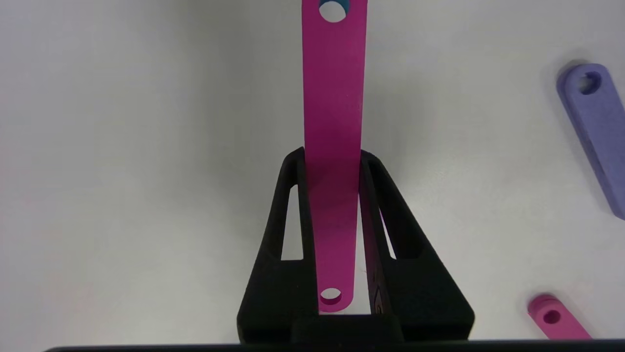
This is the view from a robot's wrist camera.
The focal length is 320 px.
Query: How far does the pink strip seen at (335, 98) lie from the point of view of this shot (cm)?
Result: 10.7 cm
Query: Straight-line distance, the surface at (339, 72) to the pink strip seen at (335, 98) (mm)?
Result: 8 mm
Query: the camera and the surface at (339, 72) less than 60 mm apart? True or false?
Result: False
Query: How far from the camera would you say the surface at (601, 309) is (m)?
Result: 0.175 m
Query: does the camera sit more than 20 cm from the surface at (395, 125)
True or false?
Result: False
